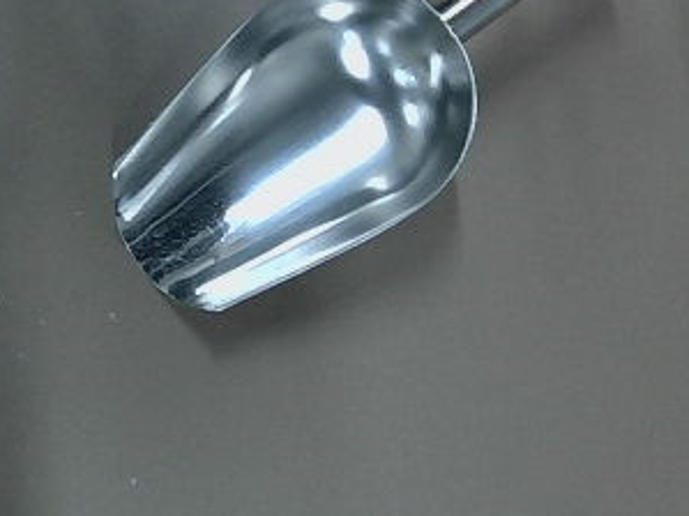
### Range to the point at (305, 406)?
42.5 cm

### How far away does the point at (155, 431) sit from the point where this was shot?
41.5 cm

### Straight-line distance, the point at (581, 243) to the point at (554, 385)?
5.9 cm

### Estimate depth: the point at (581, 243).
45.2 cm

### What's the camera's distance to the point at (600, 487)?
44.2 cm

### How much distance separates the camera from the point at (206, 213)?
41.2 cm

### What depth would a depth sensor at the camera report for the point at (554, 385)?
44.3 cm

